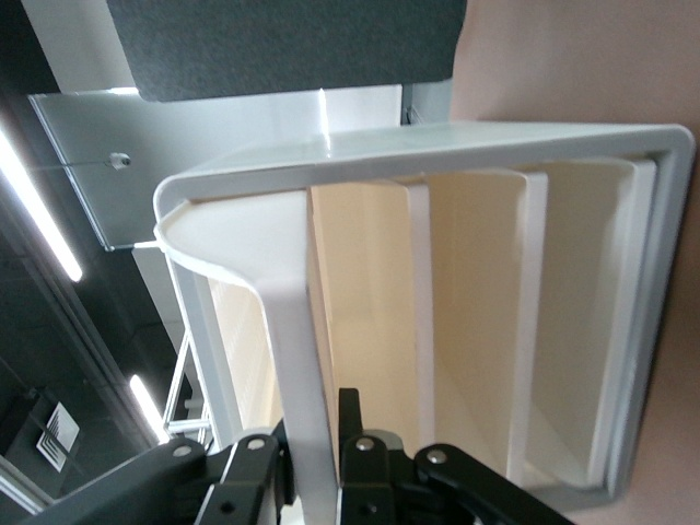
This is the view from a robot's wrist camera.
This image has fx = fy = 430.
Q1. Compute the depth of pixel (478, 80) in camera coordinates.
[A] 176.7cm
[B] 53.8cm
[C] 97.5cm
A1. B

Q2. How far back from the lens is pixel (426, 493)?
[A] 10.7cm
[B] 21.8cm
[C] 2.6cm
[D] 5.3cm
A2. A

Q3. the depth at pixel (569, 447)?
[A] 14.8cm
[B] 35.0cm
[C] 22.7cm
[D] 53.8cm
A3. B

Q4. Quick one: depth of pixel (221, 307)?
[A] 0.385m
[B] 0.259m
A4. B

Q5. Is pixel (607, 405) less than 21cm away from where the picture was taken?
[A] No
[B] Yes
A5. A

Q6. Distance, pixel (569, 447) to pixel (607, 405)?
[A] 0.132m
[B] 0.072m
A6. B

